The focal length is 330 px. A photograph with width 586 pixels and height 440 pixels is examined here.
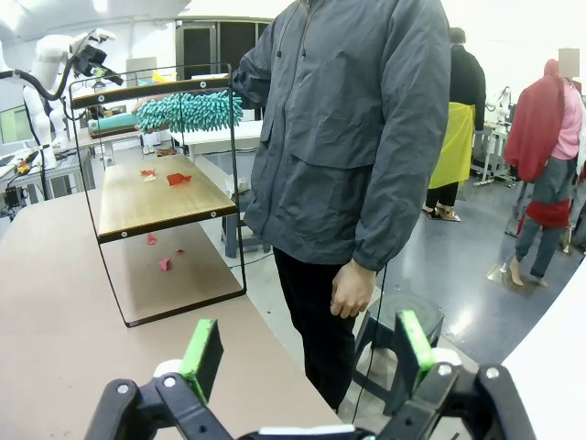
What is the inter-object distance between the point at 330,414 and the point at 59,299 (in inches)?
20.25

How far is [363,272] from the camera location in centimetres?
58.8

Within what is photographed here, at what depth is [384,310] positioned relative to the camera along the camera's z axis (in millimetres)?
1196

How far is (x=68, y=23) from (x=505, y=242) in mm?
7391

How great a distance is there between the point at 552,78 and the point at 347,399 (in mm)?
2142

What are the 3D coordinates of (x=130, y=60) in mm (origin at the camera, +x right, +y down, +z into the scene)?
(-3230, -3343, 5410)

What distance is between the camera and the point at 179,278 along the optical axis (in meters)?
0.58

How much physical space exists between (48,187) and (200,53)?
590.5 centimetres

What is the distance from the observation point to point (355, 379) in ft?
4.14

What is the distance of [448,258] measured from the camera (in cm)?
228.1

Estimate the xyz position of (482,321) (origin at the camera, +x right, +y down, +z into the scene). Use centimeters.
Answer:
(109.4, 53.4, 162.8)

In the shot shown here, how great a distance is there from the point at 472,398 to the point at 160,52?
7.42 metres

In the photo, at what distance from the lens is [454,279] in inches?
80.30

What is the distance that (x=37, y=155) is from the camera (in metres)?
2.03

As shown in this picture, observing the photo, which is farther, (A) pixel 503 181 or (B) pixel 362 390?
(A) pixel 503 181

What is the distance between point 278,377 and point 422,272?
6.445ft

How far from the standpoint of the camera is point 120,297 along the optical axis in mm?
522

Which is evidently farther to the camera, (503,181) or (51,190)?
(503,181)

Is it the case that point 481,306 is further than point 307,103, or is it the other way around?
point 481,306

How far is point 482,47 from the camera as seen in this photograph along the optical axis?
4778 millimetres

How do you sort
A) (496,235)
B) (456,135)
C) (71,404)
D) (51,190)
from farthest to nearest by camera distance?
1. (496,235)
2. (456,135)
3. (51,190)
4. (71,404)

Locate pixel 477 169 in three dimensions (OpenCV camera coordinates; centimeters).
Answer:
(283.6, -90.8, 446.9)

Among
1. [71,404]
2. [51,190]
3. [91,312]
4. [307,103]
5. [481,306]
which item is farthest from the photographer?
[51,190]
